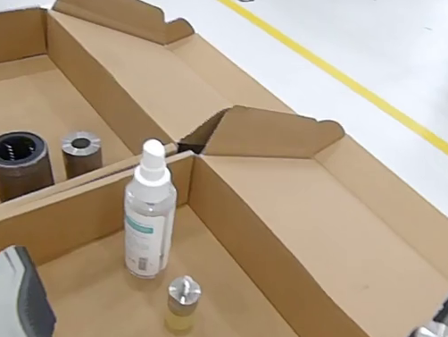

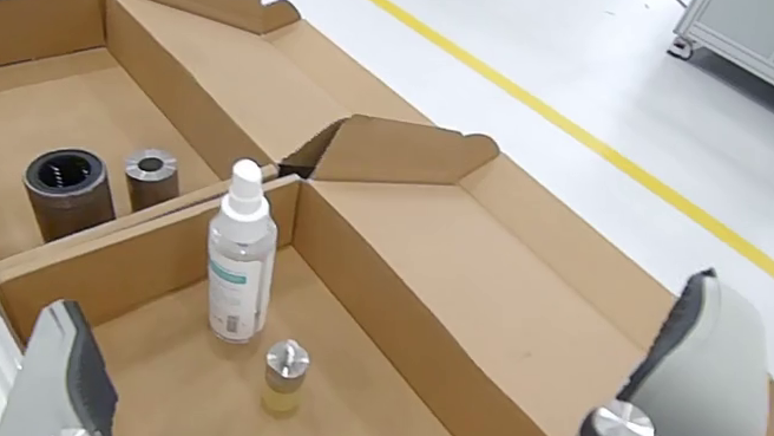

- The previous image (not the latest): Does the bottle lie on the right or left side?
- left
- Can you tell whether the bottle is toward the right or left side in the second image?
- left
